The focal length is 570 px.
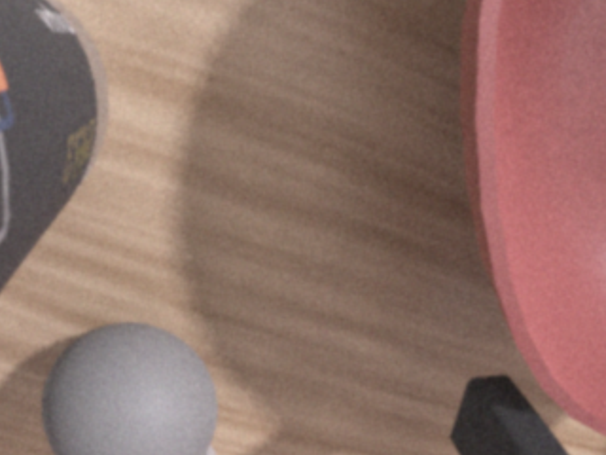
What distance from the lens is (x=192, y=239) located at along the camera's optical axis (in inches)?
5.06

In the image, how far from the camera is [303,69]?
4.75 inches

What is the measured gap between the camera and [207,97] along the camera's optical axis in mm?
119

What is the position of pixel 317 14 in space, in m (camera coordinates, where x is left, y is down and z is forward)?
(-0.004, -0.046, 0.117)

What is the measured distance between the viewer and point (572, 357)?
0.119 meters

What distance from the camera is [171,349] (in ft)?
0.369

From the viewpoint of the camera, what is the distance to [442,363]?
0.152m

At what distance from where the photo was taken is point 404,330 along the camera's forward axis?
5.76 inches

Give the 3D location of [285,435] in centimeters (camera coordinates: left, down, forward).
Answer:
(0.4, 5.8, 15.1)

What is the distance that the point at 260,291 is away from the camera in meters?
0.135

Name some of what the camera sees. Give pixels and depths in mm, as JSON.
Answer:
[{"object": "ball", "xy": [129, 408], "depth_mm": 100}]
